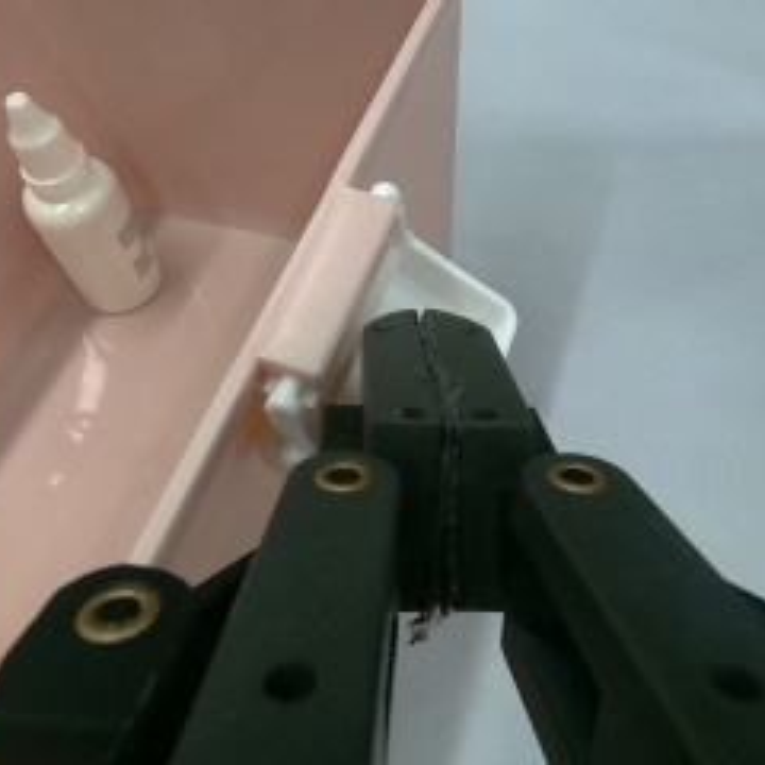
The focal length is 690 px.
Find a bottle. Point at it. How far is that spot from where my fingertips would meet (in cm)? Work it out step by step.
Where the fingertips would meet: at (406, 353), depth: about 10.8 cm
Bottle: at (78, 208), depth: about 21.3 cm
Ahead = object depth - fingertip depth = 21.3 - 10.8 = 10.5 cm
Right of the fingertips: about -9.7 cm
Down from the fingertips: about -4.9 cm
Total distance = sqrt(ahead^2 + right^2 + down^2) = sqrt(10.5^2 + (-9.7)^2 + (-4.9)^2) = 15.1 cm
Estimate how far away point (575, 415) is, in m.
0.22
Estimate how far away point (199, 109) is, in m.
0.23
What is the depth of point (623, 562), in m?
0.06
